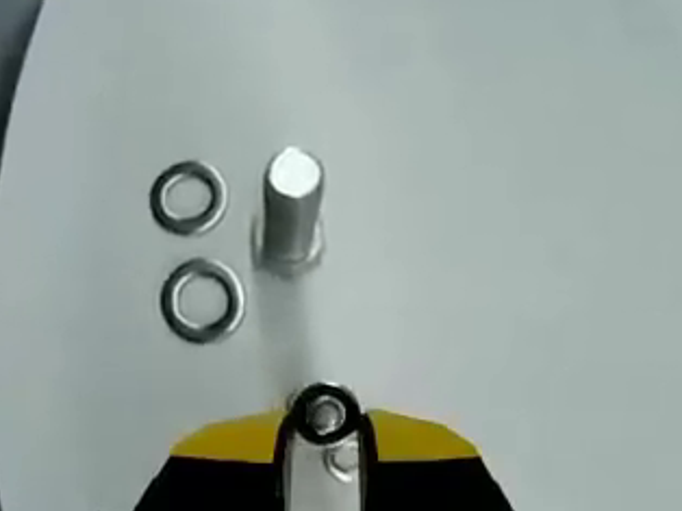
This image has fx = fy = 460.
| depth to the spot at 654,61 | 295mm |
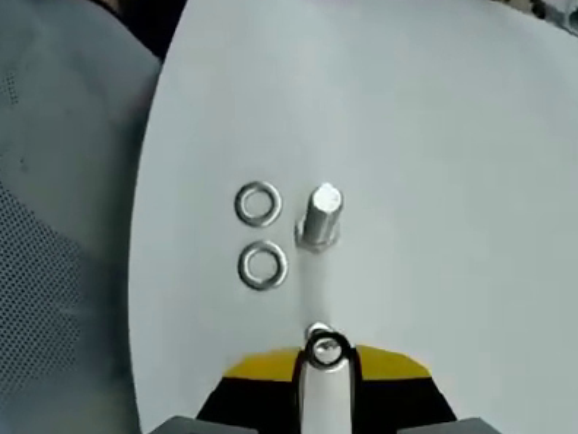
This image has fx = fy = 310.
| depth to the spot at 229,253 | 226mm |
